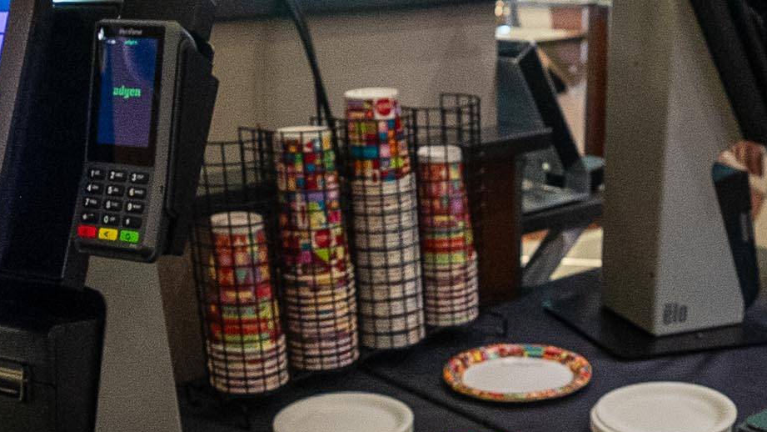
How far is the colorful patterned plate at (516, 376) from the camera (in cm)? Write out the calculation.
Edges: (442, 372), (592, 372)
Actual size ≈ 17.9 cm
Apparent size = 592 − 442 = 150 px
Focal length ≈ 1010 px
Distance from the camera = focal length × actual size / apparent size = 1010 × 17.9 / 150 = 120.5 cm
